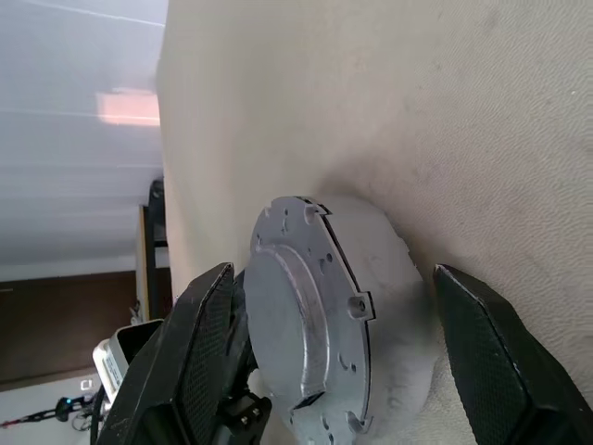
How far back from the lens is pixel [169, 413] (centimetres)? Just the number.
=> 6.1
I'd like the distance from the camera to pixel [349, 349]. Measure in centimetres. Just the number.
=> 9.0
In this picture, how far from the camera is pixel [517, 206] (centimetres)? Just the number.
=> 8.8
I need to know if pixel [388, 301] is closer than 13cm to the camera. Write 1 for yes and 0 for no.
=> 1
